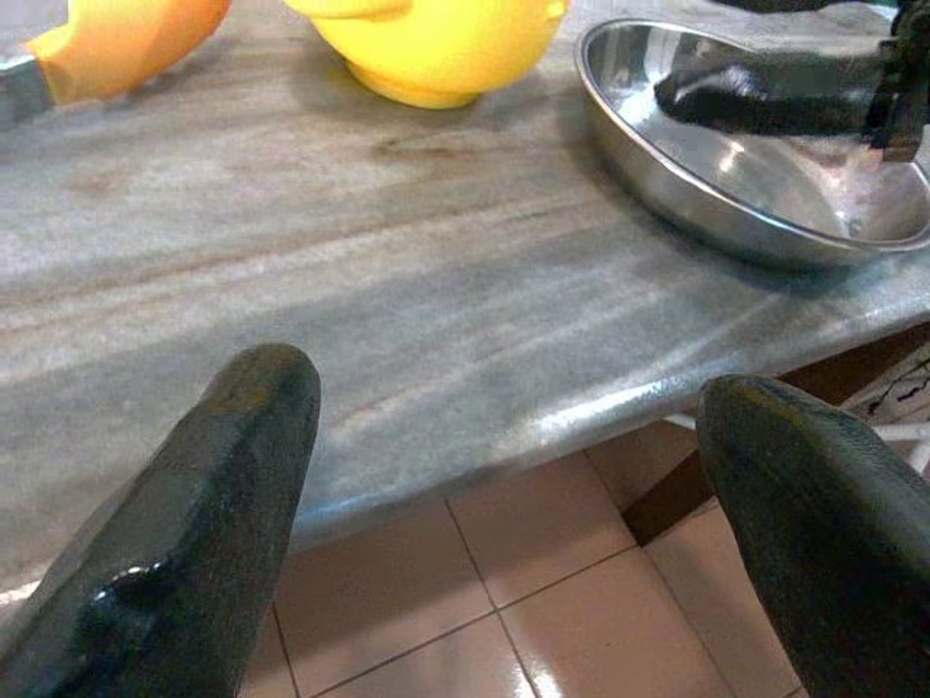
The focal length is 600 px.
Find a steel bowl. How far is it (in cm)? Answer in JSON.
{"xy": [782, 202], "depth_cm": 24.4}
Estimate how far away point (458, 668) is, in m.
0.757
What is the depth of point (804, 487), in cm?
7.2
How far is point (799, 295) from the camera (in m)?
0.215
